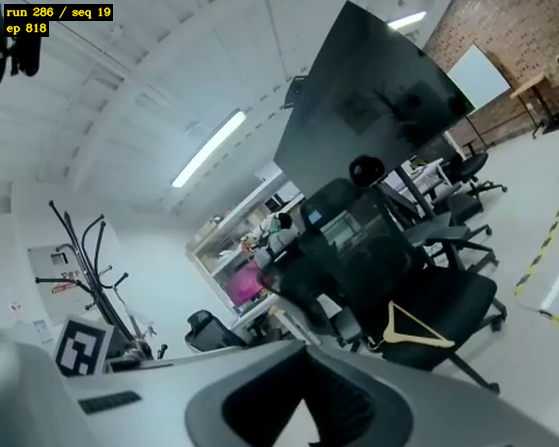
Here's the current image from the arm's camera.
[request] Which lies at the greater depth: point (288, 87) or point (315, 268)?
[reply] point (288, 87)
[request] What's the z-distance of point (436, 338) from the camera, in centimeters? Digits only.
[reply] 43
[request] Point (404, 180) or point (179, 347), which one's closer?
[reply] point (404, 180)
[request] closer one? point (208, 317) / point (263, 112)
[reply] point (208, 317)
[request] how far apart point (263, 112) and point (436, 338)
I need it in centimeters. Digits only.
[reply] 334
